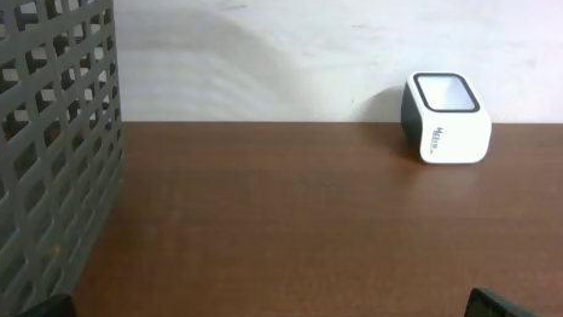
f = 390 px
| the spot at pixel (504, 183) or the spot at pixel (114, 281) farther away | spot at pixel (504, 183) |
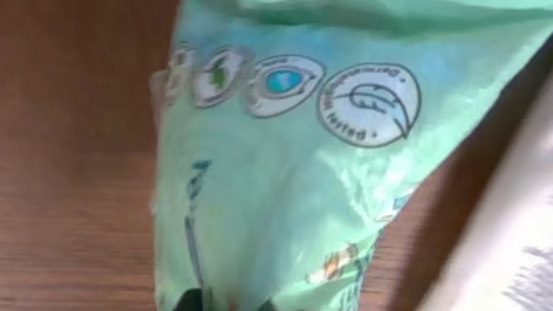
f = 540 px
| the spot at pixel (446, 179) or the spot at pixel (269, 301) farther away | spot at pixel (446, 179) |
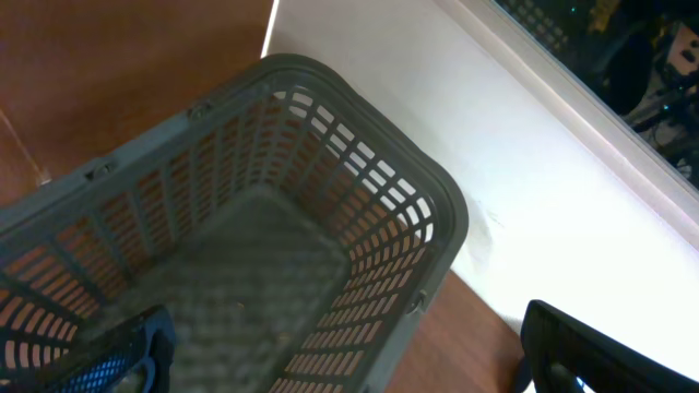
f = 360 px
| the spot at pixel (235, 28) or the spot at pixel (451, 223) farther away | spot at pixel (235, 28) |
